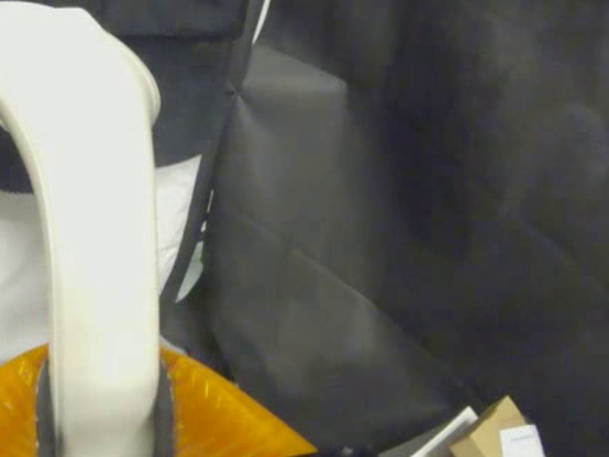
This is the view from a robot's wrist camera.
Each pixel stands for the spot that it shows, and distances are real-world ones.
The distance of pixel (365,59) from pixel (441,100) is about 12.0 cm.
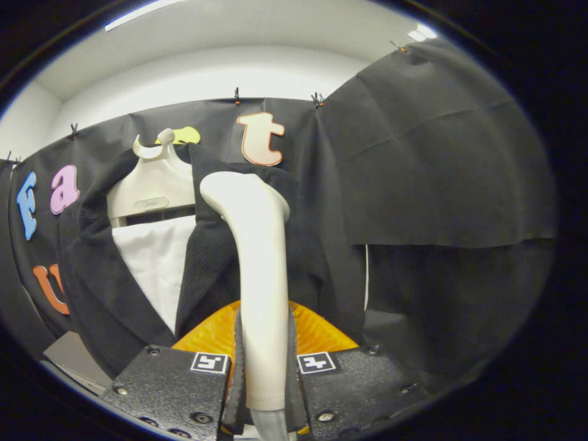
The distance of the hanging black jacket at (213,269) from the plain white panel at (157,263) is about 7.3 cm.
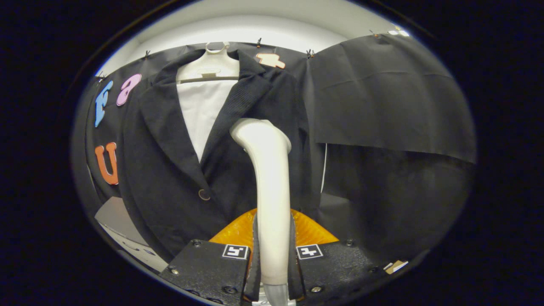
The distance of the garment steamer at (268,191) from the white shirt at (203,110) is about 18.7 cm.
